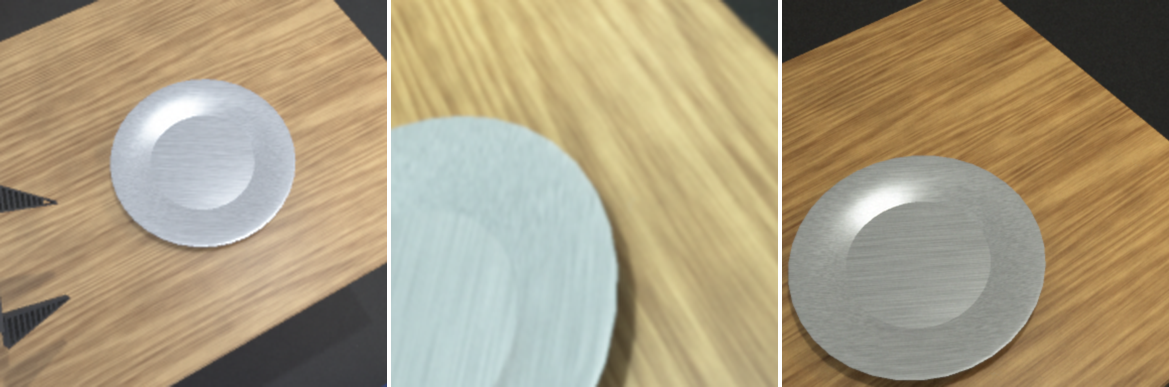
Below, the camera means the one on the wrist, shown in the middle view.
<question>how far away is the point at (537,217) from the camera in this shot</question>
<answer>37.7 centimetres</answer>
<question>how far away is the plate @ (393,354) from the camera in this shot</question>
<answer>37.2 centimetres</answer>
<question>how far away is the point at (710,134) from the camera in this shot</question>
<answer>38.1 centimetres</answer>
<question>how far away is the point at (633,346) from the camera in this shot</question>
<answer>33.3 centimetres</answer>
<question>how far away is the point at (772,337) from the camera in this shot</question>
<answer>31.3 centimetres</answer>
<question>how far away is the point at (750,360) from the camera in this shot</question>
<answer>31.1 centimetres</answer>
